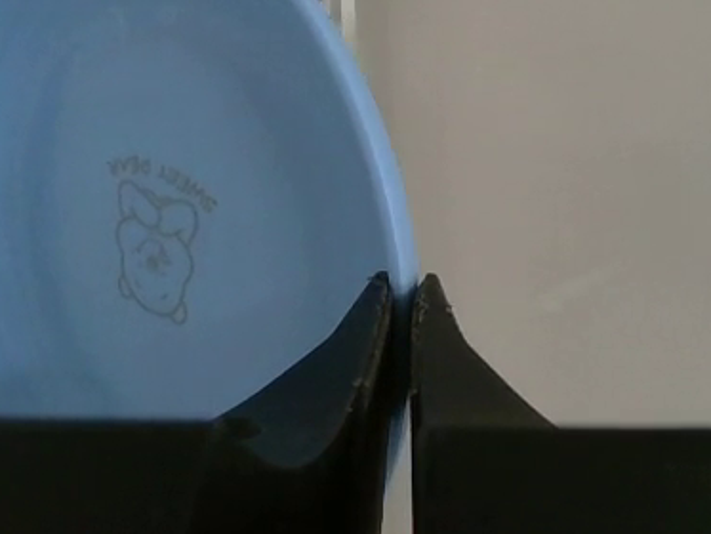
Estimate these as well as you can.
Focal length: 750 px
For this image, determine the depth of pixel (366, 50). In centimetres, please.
52.4
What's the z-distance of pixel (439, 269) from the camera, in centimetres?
50.3
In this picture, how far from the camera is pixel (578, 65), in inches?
16.6
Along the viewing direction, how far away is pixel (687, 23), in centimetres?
37.7
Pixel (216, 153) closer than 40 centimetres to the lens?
yep
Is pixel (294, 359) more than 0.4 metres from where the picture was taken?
nope
